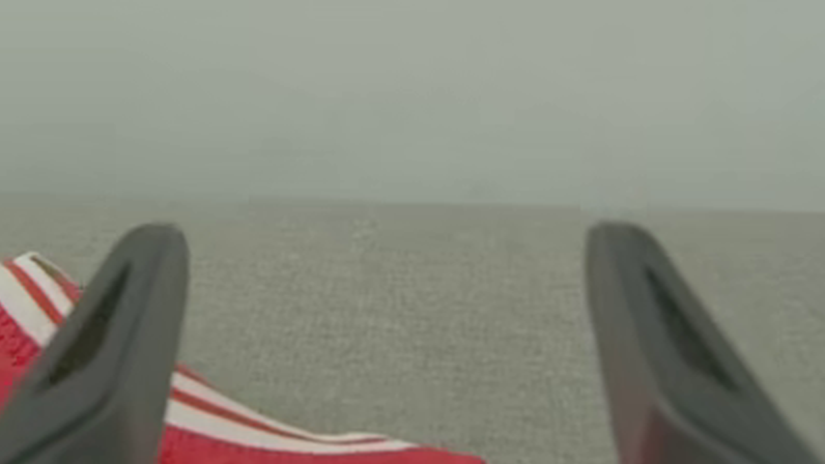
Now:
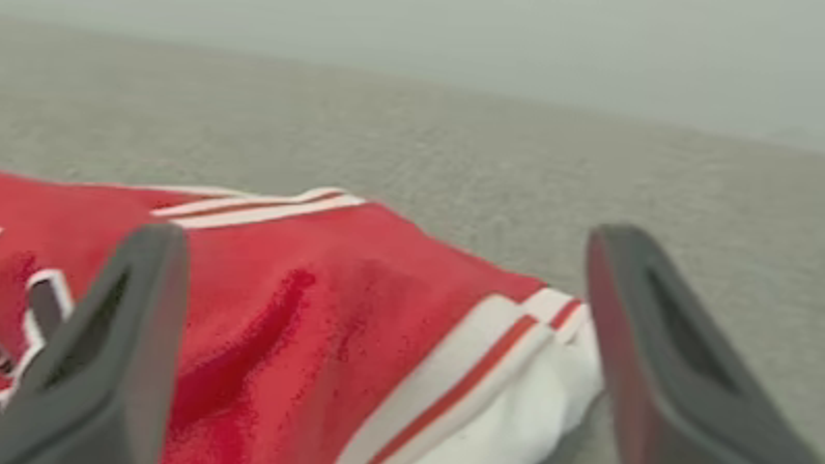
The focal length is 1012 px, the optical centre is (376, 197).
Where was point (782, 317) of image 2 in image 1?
[395, 365]
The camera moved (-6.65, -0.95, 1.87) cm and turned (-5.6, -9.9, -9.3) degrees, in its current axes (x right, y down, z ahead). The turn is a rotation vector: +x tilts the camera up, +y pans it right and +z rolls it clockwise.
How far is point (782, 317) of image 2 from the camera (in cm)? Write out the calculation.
Match in image 1: (395, 365)
Lens distortion: small
With the camera's turn undone = (395, 365) rotated by (5.6, 9.9, 9.3) degrees = (551, 282)
Parallax in x = 551 − 782 = -231 px
Pixels from centre = 551 − 376 = 175 px
Depth = (focal length × move right − pixels from centre × move ahead) / parallax = (1012 × (-6.65) − 175 × 1.87) / (-231) = (-6729.8 − 327.25) / (-231) = -7057.05 / (-231) = 30.6 cm
